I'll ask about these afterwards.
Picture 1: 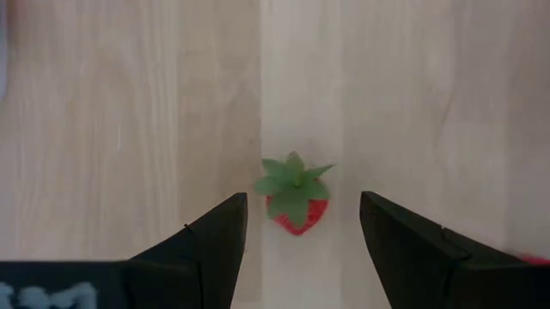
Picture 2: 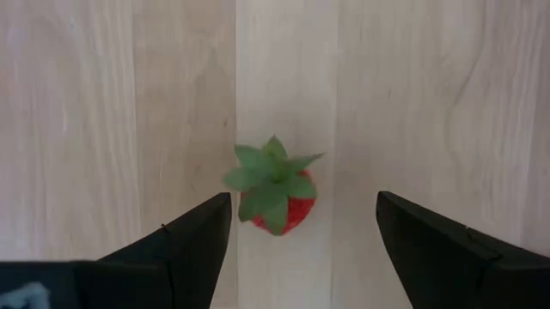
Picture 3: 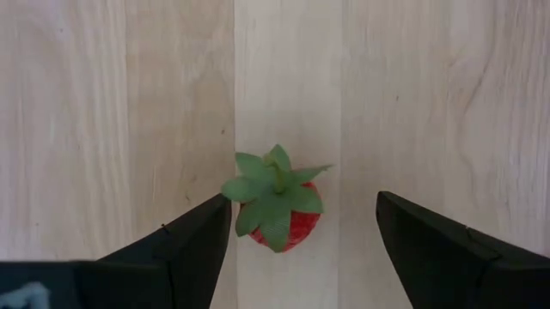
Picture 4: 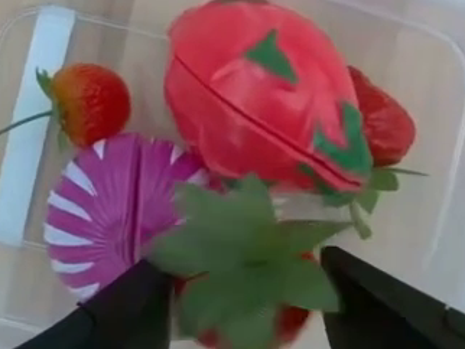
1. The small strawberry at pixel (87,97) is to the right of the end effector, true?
No
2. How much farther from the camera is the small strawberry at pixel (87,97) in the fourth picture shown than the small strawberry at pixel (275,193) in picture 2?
1.0 inches
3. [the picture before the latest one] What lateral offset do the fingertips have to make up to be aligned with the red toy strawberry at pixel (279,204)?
Left: 0.4 inches
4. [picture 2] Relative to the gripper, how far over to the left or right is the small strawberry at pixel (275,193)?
Left: 0.4 inches
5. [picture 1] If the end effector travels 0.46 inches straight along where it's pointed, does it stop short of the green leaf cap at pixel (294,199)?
Yes
